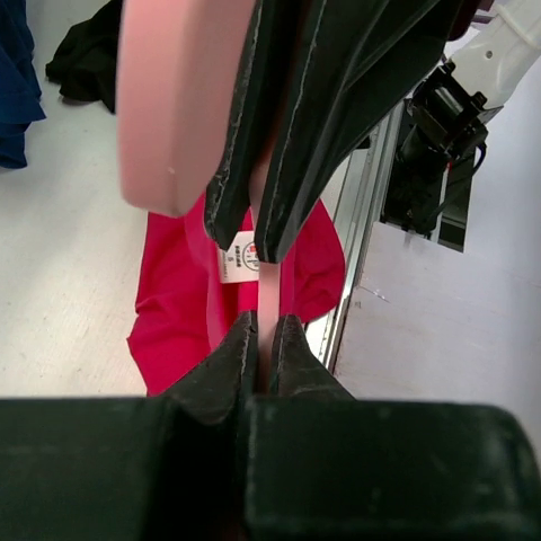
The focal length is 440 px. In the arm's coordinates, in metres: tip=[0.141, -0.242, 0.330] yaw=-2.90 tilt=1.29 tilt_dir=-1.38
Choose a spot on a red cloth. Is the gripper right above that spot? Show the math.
Red cloth: at (173, 316)
Going straight down, the gripper lands at: (272, 324)
Gap right in the picture ~ -0.060 m
Gap up in the picture ~ 0.092 m
Picture right, in the arm's axes = (cos(yaw), sin(yaw)) = (cos(-2.90), sin(-2.90)) = (-0.971, -0.239)
Picture up, in the arm's axes = (-sin(yaw), cos(yaw)) = (0.239, -0.971)
Move = gap right * picture right + gap up * picture up = -0.060 * (-0.971, -0.239) + 0.092 * (0.239, -0.971) = (0.080, -0.075) m
Target = tip + move = (0.141, -0.242) + (0.080, -0.075) = (0.221, -0.317) m
Length of the move = sqrt(0.080**2 + (-0.075)**2) = 0.110 m
Lined up (within 0.02 m)? 0.110 >= 0.02, so no
